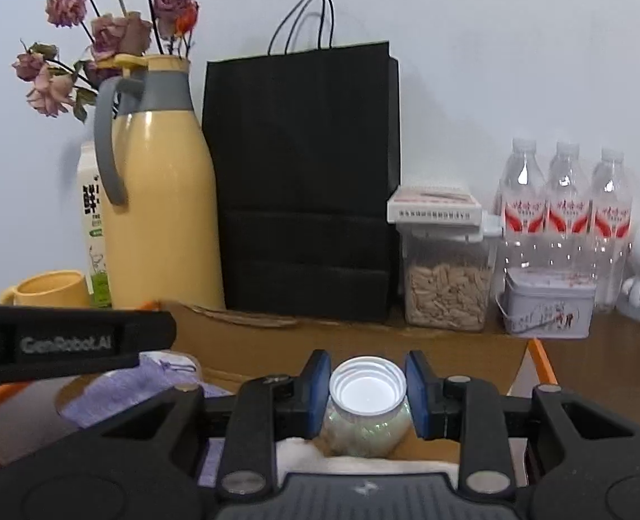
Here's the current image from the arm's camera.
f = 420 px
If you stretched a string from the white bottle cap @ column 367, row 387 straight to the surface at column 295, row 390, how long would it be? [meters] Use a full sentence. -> From the white bottle cap @ column 367, row 387 to the surface at column 295, row 390 it is 0.03 m.
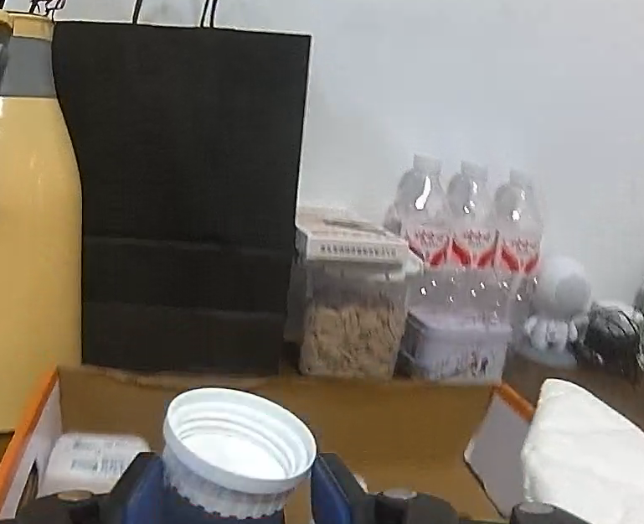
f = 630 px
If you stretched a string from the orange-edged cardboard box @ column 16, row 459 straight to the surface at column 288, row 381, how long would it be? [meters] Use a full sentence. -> From the orange-edged cardboard box @ column 16, row 459 to the surface at column 288, row 381 it is 0.20 m.
